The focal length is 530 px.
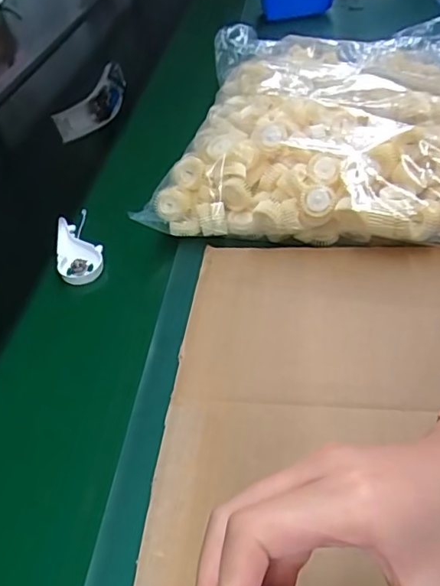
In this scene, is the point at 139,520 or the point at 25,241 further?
the point at 25,241

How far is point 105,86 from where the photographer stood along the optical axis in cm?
81.3

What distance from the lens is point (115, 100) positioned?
32.73 inches

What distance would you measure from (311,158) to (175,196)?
0.455ft

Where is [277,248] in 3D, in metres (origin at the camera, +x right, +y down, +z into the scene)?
(0.055, -0.043, 0.514)

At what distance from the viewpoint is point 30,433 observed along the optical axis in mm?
608

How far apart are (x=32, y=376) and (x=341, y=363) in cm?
37.4

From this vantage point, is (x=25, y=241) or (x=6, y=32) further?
(x=6, y=32)

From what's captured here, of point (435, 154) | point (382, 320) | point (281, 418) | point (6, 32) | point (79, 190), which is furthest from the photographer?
point (6, 32)

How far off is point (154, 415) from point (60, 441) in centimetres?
27.5

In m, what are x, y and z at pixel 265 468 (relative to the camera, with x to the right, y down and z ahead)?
(0.030, 0.115, 0.344)

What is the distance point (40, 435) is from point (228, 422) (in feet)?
1.084

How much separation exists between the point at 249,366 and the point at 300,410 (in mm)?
53

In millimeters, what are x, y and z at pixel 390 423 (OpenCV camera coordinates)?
(116, 89, 360)

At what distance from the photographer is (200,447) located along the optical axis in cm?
35.4

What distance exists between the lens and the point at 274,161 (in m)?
0.518

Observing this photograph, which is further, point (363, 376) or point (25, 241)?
point (25, 241)

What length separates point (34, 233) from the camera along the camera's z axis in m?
1.245

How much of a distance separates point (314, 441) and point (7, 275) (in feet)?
3.610

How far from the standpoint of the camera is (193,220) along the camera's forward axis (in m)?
0.540

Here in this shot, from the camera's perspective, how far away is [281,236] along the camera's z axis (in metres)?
0.510

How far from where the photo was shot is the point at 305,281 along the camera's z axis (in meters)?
0.470

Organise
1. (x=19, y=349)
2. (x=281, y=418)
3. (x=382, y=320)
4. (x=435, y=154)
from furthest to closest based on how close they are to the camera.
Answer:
(x=19, y=349) → (x=435, y=154) → (x=382, y=320) → (x=281, y=418)
